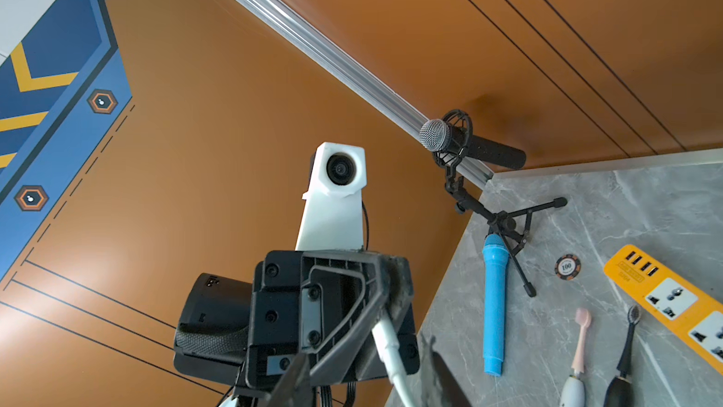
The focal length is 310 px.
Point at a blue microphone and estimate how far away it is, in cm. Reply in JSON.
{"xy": [493, 310], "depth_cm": 53.4}
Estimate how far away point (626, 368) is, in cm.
35.6
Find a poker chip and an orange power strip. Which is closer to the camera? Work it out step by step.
Poker chip: at (566, 266), depth ≈ 49.0 cm
Orange power strip: at (696, 320), depth ≈ 31.4 cm
Depths: 31.4 < 49.0
Answer: orange power strip
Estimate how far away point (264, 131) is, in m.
0.674
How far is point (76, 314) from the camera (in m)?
0.566
